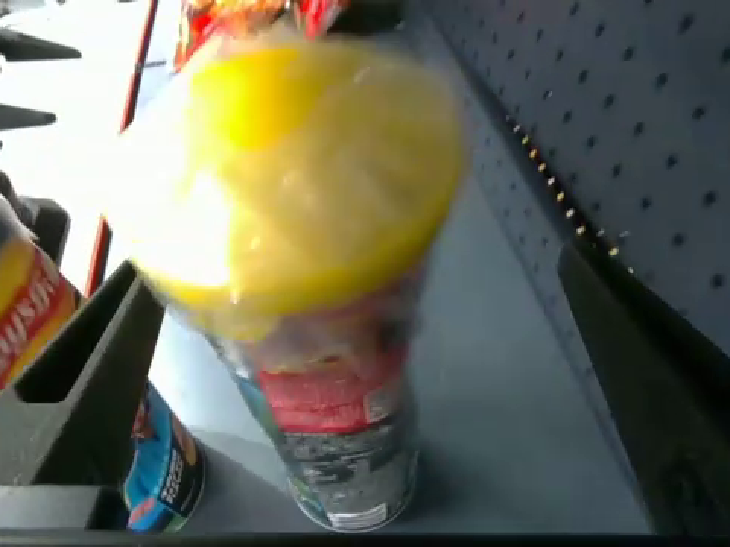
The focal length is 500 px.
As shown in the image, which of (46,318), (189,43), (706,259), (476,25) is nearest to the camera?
(46,318)

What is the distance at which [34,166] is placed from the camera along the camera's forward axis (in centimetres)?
44.1

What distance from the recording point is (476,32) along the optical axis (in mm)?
379

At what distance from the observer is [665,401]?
3.40 inches

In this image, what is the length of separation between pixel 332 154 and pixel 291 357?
40mm

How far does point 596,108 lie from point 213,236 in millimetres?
247

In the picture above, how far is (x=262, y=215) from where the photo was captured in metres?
0.086

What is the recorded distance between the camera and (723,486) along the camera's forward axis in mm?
74

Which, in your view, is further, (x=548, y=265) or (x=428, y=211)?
(x=548, y=265)

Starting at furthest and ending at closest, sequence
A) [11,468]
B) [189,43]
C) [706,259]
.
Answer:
[189,43], [706,259], [11,468]

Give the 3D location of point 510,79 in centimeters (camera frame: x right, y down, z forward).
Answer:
(9.8, -13.3, 34.6)

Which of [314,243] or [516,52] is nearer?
[314,243]

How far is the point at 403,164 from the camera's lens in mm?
95

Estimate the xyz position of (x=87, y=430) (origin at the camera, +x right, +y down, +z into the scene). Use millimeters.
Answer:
(-45, 25, 76)

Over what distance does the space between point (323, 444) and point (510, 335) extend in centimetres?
20.8

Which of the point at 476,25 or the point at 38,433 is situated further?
the point at 476,25

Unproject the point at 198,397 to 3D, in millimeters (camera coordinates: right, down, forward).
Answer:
(-100, 74, 289)

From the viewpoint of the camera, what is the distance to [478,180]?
0.391 m

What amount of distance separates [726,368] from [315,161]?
0.077m

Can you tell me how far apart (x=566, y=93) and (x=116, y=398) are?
0.941ft

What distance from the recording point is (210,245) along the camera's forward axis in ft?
0.277

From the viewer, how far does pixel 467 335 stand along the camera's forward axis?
12.29 inches

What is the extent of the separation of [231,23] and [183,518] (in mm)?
477
